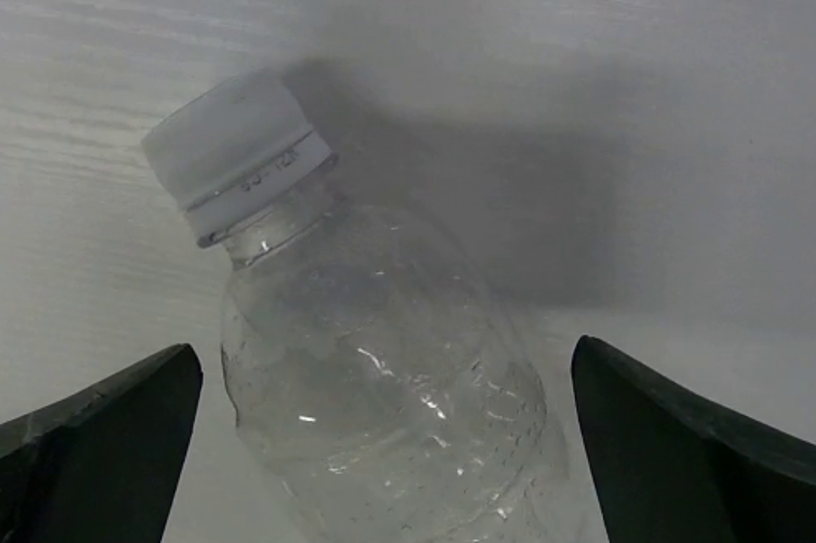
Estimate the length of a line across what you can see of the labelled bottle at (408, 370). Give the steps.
True size ≈ 6.7 cm
Endpoints: (258, 462), (500, 314)
Size in pixels = sqrt((500 - 258)^2 + (462 - 314)^2) = 284 px
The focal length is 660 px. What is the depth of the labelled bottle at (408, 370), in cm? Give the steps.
Depth = focal length * true size / size in pixels = 660 * 6.7 / 284 = 15.6 cm
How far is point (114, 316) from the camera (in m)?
0.175
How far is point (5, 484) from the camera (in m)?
0.077
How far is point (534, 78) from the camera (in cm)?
13.7
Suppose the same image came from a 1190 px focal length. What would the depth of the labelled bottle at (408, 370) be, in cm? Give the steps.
Depth = focal length * true size / size in pixels = 1190 * 6.7 / 284 = 28.1 cm
